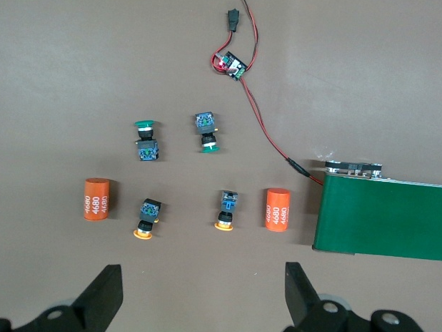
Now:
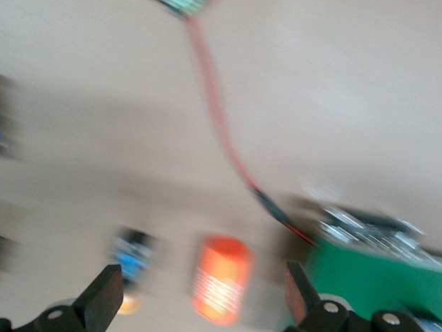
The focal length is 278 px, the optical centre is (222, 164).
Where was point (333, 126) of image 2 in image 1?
[323, 118]
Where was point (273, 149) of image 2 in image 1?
[294, 136]
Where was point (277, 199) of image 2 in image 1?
[301, 164]
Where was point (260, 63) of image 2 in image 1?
[279, 94]
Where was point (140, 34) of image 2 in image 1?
[219, 92]
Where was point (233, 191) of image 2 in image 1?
[276, 162]
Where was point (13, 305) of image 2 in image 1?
[169, 241]
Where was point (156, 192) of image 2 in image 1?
[236, 168]
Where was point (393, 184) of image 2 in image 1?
[366, 145]
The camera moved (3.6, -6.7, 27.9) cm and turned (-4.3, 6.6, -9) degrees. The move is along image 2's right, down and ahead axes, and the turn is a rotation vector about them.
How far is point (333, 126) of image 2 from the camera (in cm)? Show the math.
Same point in image 1: (323, 118)
Lens distortion: small
With the camera's turn undone = (323, 118) rotated by (4.3, -6.6, 9) degrees = (297, 112)
Shift in x = 297 - 333 = -36 px
Pixels from centre = 297 - 222 = 75 px
Depth = (focal length × move right - pixels from centre × move ahead) / shift = (278 × 3.6 - 75 × 27.9) / (-36) = (1000.8 - 2092.5) / (-36) = -1091.7 / (-36) = 30.3 cm
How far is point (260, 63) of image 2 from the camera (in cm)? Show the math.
Same point in image 1: (279, 94)
Lens distortion: small
With the camera's turn undone = (279, 94) rotated by (4.3, -6.6, 9) degrees = (259, 80)
Shift in y = 80 - 63 = 17 px
Pixels from centre = 80 - 164 = -84 px
Depth = (focal length × move down - pixels from centre × move ahead) / shift = (278 × (-6.7) - (-84) × 27.9) / 17 = (-1862.6 - (-2343.6)) / 17 = 481 / 17 = 28.3 cm
